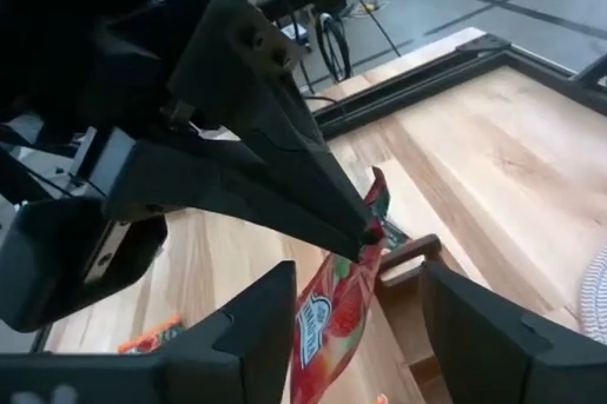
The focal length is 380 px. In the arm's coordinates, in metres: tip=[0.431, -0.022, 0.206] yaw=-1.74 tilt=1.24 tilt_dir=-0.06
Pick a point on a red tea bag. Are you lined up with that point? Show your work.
Red tea bag: at (329, 312)
Going straight down, the gripper lands at: (364, 290)
Gap right in the picture: about -0.014 m
Gap up in the picture: about 0.002 m
Picture right, in the arm's axes = (cos(yaw), sin(yaw)) = (cos(-1.74), sin(-1.74)) = (-0.168, -0.986)
Picture up, in the arm's axes = (-sin(yaw), cos(yaw)) = (0.986, -0.168)
Move = gap right * picture right + gap up * picture up = -0.014 * (-0.168, -0.986) + 0.002 * (0.986, -0.168) = (0.004, 0.013) m
New position = tip + move = (0.431, -0.022) + (0.004, 0.013) = (0.435, -0.009) m
Length of the move = sqrt(0.004^2 + 0.013^2) = 0.014 m
Lined up (within 0.02 m)? 0.014 < 0.02, so yes
